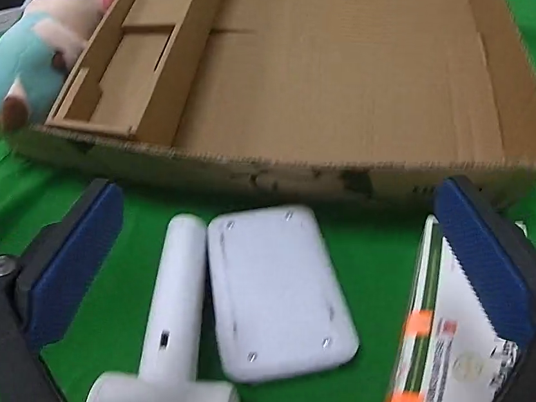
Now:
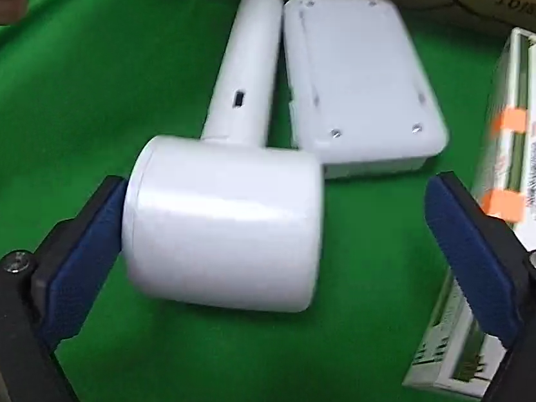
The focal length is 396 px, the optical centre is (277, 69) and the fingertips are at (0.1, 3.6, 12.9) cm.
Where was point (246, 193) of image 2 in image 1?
out of view
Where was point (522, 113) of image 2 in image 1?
[427, 314]
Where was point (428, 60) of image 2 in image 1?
[347, 258]
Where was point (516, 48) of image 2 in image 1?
[428, 242]
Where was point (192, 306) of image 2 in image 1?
out of view
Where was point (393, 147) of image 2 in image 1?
[306, 361]
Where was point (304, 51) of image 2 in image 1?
[224, 279]
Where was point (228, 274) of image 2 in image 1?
out of view
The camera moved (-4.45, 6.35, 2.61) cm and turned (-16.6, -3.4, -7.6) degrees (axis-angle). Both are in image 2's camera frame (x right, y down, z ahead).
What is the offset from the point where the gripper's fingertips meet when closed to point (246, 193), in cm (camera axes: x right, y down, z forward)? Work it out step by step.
In image 1: out of view, so can't triangulate
Depth by eye ≈ 12.6 cm
Right of the camera ≈ -1.0 cm
Down from the camera ≈ 4.1 cm
From the fingertips = (right, down, depth) - fingertips = (-1.0, 4.1, 12.6) - (0.1, 3.6, 12.9) = (-1.1, 0.5, -0.3) cm
Between the fingers? yes
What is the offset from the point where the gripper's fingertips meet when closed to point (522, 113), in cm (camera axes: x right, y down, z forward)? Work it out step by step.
In image 1: (427, 314)
Lens distortion: too large to triangulate
Depth by eye ≈ 16.5 cm
Right of the camera ≈ 11.9 cm
Down from the camera ≈ 2.1 cm
From the fingertips = (right, down, depth) - fingertips = (11.9, 2.1, 16.5) - (0.1, 3.6, 12.9) = (11.8, -1.5, 3.6) cm
Between the fingers? no
